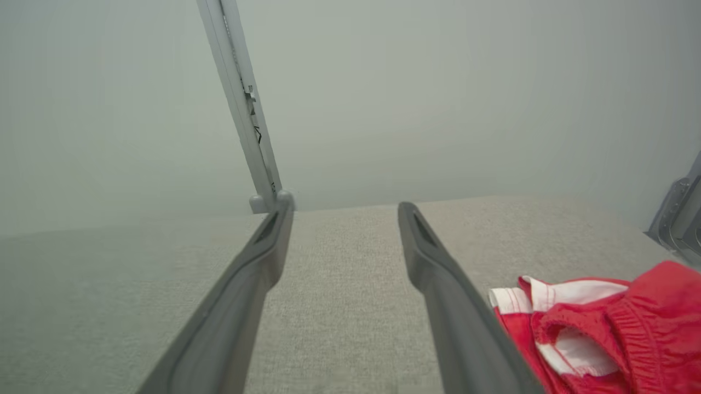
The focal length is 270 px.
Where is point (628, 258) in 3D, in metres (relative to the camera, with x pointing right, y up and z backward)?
(0.273, -0.062, -0.249)

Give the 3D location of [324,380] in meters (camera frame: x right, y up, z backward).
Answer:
(-0.017, -0.127, -0.181)

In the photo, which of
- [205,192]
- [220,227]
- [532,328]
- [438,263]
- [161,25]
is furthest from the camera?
[205,192]

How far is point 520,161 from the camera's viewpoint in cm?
60.6

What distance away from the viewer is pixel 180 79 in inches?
21.49

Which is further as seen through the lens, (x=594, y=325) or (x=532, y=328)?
(x=532, y=328)

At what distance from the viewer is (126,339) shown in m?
0.221

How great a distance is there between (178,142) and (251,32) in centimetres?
30.4

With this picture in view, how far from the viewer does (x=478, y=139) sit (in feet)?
1.930

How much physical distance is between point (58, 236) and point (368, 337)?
523 millimetres

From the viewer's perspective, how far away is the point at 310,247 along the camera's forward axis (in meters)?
0.306

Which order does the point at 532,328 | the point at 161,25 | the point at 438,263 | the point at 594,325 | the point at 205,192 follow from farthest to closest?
the point at 205,192, the point at 161,25, the point at 532,328, the point at 594,325, the point at 438,263

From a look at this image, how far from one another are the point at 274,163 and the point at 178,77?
0.860 ft

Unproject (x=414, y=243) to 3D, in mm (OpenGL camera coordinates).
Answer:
(21, -16, -86)

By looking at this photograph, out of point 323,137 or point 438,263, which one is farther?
point 323,137

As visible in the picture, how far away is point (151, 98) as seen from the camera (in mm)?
567

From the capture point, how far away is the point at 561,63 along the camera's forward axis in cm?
50.2

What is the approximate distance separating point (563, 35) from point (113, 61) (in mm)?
884

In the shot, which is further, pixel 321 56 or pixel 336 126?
pixel 336 126

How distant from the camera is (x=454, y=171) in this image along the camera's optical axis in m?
0.630

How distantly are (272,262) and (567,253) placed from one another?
0.993 feet

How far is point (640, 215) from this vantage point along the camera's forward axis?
2.129 feet

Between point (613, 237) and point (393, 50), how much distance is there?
446mm
